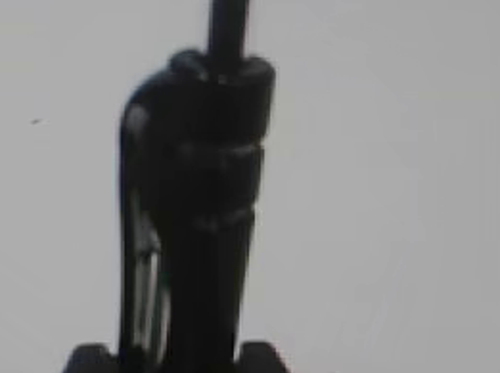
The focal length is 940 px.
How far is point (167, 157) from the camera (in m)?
0.100
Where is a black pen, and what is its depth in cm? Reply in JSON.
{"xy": [209, 173], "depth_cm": 10.0}
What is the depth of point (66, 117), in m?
0.475
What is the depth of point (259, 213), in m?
0.419
